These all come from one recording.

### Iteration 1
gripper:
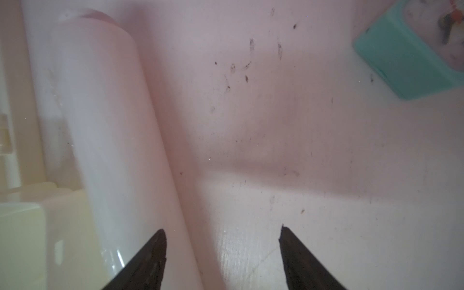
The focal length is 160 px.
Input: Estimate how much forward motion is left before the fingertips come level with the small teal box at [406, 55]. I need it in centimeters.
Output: 5.7
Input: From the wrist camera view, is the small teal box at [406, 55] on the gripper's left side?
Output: No

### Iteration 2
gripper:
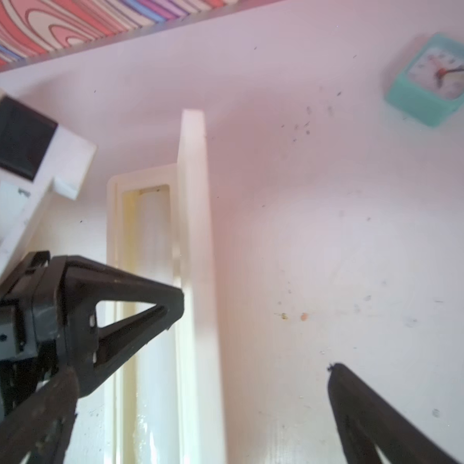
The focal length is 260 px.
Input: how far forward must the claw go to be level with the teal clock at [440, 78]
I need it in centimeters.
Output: 25.0
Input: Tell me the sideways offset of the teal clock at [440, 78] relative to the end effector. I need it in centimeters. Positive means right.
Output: 24.2
